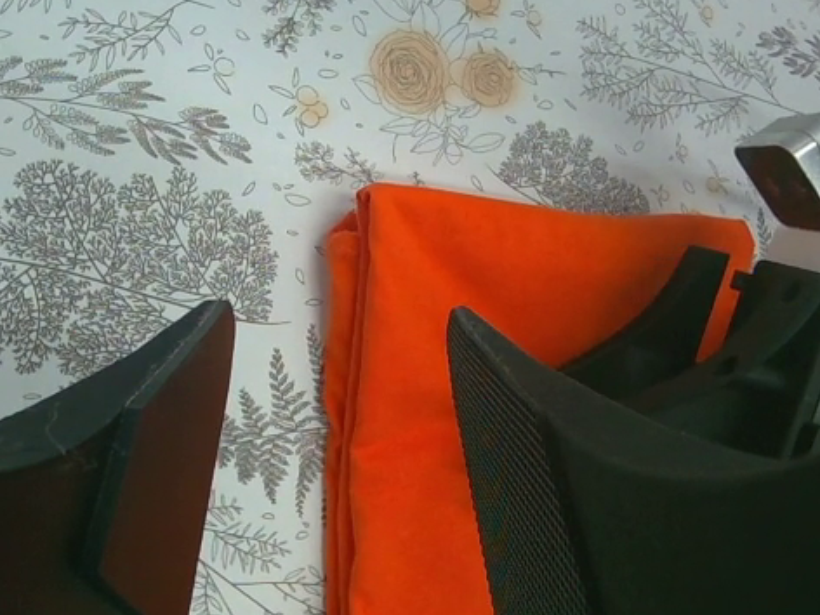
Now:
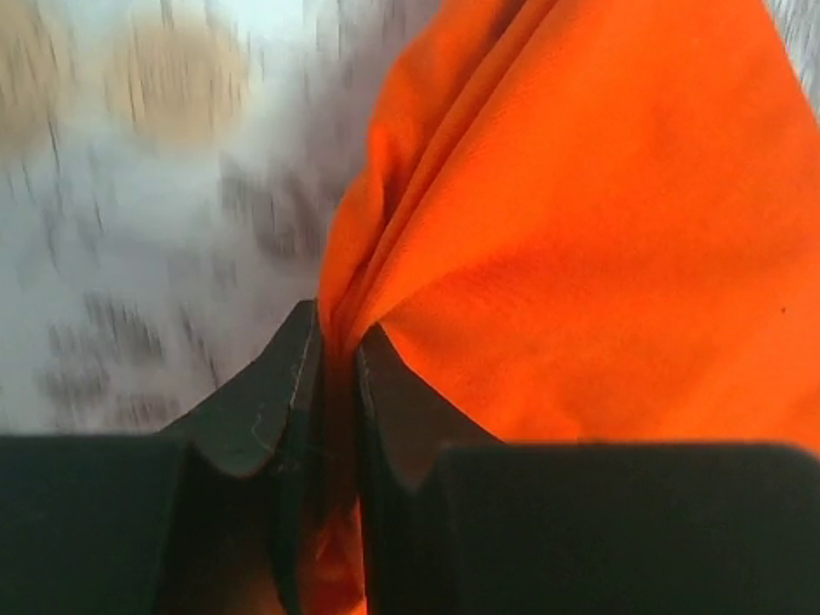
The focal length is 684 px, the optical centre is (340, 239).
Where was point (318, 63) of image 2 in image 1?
out of view
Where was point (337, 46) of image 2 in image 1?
out of view
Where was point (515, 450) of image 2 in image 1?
on the gripper
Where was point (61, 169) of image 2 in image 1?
out of view
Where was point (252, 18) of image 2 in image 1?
out of view
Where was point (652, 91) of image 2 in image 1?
out of view
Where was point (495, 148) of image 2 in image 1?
out of view
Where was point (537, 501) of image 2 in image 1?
on the gripper
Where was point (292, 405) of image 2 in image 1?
on the gripper
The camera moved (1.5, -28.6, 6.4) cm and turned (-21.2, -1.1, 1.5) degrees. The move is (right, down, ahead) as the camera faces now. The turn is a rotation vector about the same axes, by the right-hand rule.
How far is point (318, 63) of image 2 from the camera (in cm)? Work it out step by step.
In image 1: out of view, so can't triangulate
Depth by eye ≈ 14.7 cm
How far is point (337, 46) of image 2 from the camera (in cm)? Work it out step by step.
In image 1: out of view, so can't triangulate
Depth by eye ≈ 14.8 cm
